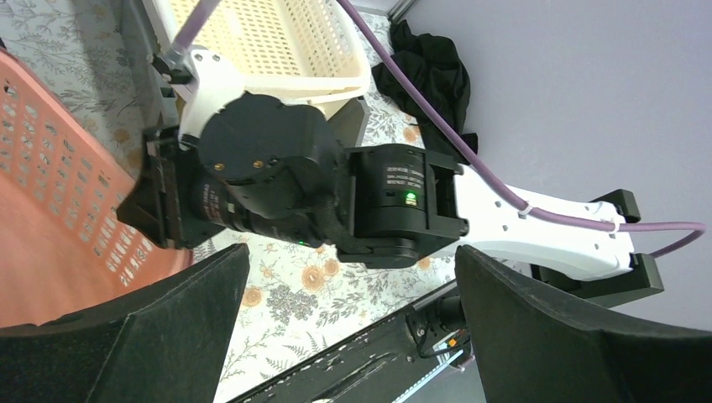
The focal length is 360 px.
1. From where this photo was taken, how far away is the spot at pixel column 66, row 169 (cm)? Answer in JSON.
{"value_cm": 34.5}
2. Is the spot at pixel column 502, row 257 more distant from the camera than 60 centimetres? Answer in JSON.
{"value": false}
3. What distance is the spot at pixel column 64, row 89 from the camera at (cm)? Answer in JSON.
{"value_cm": 47.5}
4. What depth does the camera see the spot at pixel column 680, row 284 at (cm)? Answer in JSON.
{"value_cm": 69.7}
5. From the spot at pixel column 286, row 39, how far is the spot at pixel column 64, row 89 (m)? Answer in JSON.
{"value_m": 0.318}
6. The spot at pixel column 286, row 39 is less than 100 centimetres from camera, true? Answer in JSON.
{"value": true}
